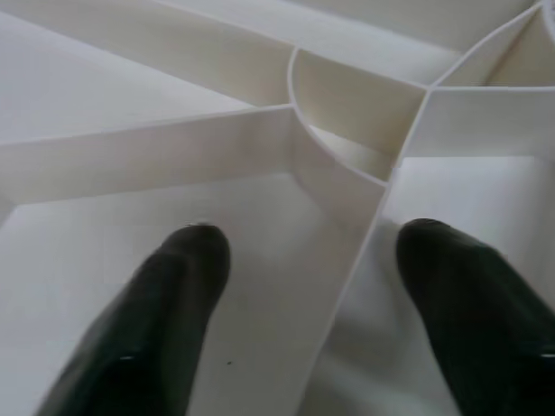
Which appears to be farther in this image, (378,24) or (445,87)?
(378,24)

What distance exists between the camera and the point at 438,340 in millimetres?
76

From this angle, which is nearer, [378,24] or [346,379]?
[346,379]

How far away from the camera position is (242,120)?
0.105m

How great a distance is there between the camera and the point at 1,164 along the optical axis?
0.114 meters

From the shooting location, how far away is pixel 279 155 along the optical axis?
0.394ft

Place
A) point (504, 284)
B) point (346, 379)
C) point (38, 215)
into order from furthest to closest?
point (38, 215)
point (346, 379)
point (504, 284)

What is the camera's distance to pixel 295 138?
112mm

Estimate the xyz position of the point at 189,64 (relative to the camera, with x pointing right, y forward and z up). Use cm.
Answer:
(-3.3, 13.6, 5.3)

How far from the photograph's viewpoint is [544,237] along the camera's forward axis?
0.104m

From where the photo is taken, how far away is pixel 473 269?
0.068 m

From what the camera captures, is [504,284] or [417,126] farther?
[417,126]

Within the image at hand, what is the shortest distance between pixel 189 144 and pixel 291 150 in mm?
32

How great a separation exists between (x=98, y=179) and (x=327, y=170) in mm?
77

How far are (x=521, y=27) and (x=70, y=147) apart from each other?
5.45 inches

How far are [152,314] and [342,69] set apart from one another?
0.075 metres

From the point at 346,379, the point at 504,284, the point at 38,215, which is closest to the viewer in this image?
the point at 504,284

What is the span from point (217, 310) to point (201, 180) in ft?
0.162

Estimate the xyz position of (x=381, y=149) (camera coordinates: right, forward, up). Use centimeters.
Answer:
(3.5, 12.1, 1.9)

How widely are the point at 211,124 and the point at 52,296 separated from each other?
0.246 ft

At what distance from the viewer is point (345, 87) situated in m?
0.102

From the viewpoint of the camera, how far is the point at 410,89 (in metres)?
0.093

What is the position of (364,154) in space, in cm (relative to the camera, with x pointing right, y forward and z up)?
(2.9, 12.3, 1.8)
